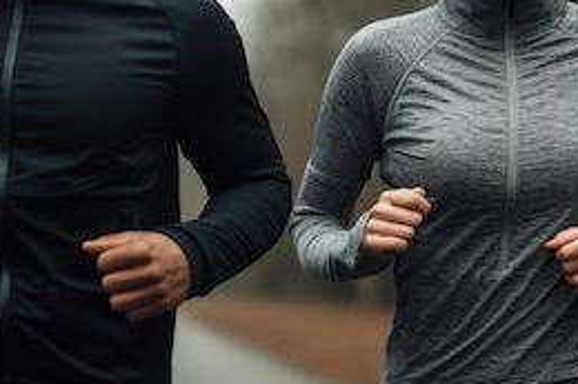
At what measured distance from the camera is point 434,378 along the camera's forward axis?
347 cm

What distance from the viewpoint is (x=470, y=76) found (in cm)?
359

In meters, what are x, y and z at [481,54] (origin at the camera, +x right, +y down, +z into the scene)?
(0.45, -0.32, 3.62)

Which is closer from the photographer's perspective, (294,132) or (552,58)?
(552,58)

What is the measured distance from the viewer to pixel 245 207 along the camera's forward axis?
3.19m

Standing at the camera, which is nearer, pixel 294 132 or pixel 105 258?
pixel 105 258

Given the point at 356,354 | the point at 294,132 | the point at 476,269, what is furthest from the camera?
the point at 294,132

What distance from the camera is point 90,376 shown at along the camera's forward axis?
9.82 ft

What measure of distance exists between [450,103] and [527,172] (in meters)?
0.25

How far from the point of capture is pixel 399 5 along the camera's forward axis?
33.3 meters

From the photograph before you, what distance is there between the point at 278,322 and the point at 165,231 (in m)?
37.2

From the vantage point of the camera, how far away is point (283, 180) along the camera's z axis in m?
3.34

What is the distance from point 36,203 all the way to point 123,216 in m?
0.18

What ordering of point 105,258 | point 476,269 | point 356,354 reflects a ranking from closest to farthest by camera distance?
point 105,258
point 476,269
point 356,354

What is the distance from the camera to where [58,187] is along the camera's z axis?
3011 mm

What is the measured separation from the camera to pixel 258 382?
21.2 m

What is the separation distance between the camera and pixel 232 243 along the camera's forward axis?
3093 mm

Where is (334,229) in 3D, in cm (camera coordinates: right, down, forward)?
(11, 9, 371)

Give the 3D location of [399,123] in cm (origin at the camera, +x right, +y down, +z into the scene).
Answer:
(25, -16, 361)

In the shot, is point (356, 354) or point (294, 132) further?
point (294, 132)

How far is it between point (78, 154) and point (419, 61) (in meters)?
0.96

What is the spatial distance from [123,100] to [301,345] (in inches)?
1073

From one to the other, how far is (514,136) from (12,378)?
1231mm
